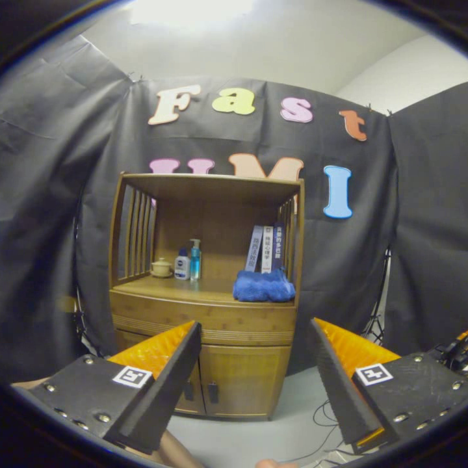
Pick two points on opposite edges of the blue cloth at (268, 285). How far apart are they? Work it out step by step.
Real span ≈ 16.4 cm
Opposite edges: (234, 285), (293, 285)
Apparent span = 293 − 234 = 59 px
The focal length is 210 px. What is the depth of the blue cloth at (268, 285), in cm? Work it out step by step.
Depth = focal length × real span ÷ apparent span = 210 × 16.4 ÷ 59 = 58.4 cm
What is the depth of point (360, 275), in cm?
103.0
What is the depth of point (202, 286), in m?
0.727
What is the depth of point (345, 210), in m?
1.002
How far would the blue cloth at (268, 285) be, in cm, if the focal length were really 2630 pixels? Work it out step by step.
Depth = focal length × real span ÷ apparent span = 2630 × 16.4 ÷ 59 = 731.1 cm
